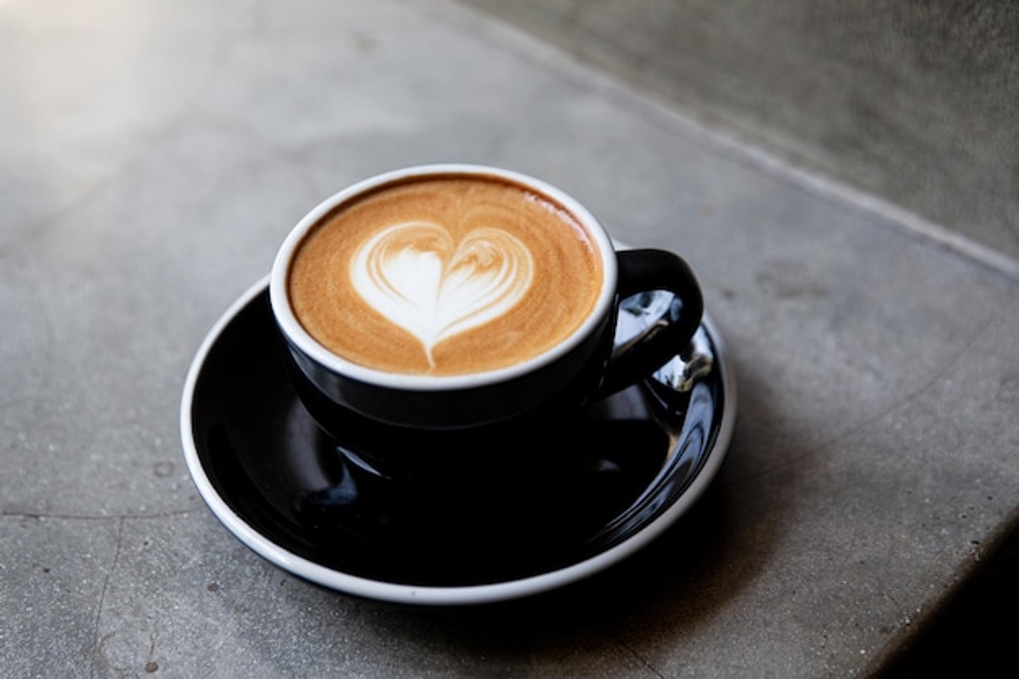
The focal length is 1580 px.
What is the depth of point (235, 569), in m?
0.42
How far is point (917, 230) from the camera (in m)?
0.55
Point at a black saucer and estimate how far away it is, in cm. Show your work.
Position in the image: (450, 515)
Opposite edges: (191, 471), (708, 481)
Size in pixels = sqrt((708 - 191)^2 + (481 - 471)^2) = 517 px
True size ≈ 13.6 cm
Distance = focal length * true size / size in pixels = 1580 * 13.6 / 517 = 41.6 cm
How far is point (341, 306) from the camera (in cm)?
40.8
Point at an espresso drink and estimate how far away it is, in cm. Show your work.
Position in the image: (445, 275)
Opposite edges: (288, 285), (601, 266)
Size in pixels = sqrt((601 - 288)^2 + (285 - 266)^2) = 314 px
True size ≈ 8.3 cm
Distance = focal length * true size / size in pixels = 1580 * 8.3 / 314 = 41.8 cm
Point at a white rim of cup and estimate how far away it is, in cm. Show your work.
Position in the image: (438, 381)
Opposite edges: (272, 300), (617, 267)
Size in pixels = sqrt((617 - 272)^2 + (300 - 267)^2) = 347 px
True size ≈ 8.8 cm
Distance = focal length * true size / size in pixels = 1580 * 8.8 / 347 = 40.1 cm
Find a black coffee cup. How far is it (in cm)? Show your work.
Position in the image: (472, 289)
Opposite edges: (271, 298), (700, 305)
Size in pixels = sqrt((700 - 271)^2 + (305 - 298)^2) = 429 px
True size ≈ 11.2 cm
Distance = focal length * true size / size in pixels = 1580 * 11.2 / 429 = 41.2 cm
